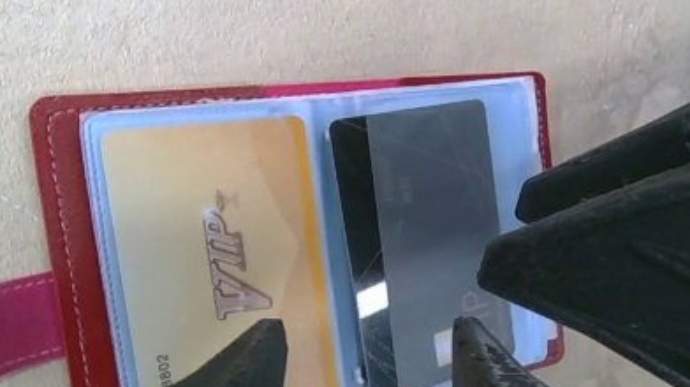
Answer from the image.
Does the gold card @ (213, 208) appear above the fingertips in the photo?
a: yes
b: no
a
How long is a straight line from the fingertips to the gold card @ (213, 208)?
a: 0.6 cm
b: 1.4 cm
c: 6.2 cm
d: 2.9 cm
c
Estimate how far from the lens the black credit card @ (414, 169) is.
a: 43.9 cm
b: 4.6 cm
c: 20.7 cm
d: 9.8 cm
c
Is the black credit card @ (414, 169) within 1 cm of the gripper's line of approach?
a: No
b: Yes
a
